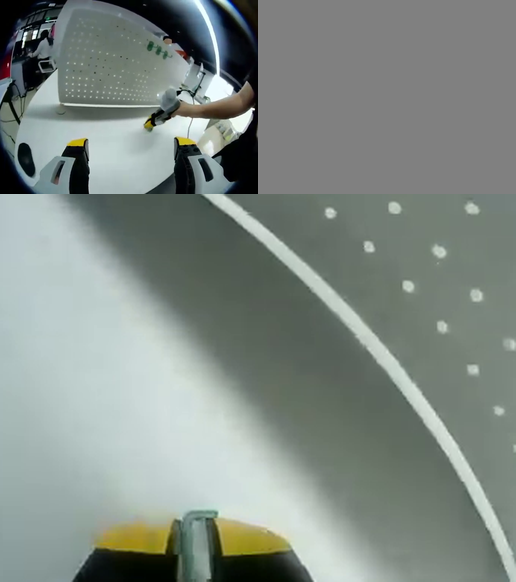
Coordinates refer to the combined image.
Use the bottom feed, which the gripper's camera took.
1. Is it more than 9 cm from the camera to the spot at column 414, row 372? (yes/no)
Yes
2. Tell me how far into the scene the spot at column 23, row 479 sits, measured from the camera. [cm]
Roughly 10.7 cm from the viewpoint.
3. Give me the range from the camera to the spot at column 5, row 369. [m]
It's about 0.120 m away.
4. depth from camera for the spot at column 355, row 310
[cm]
17.2 cm or so.
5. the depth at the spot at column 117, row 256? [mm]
Maybe 159 mm.
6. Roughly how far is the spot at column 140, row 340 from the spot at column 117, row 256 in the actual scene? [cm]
Straight line: 5.8 cm.
